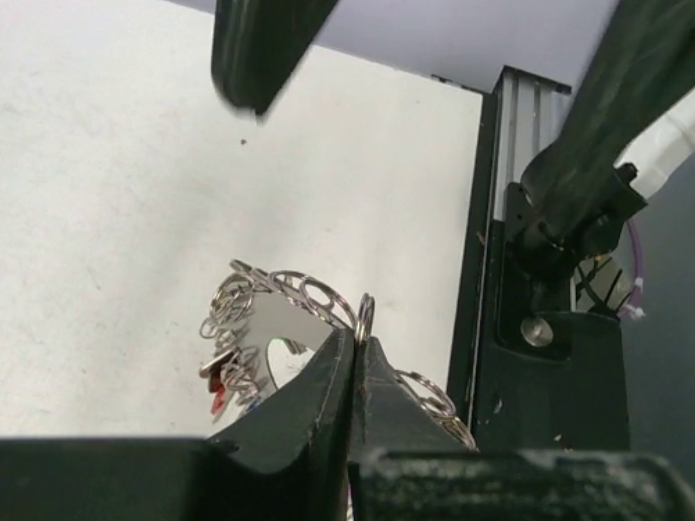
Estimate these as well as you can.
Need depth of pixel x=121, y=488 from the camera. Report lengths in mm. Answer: That's 32 millimetres.
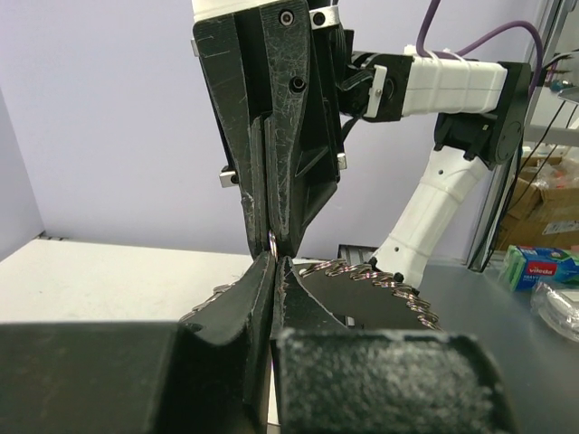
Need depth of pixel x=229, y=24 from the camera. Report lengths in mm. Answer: That's 169 millimetres.
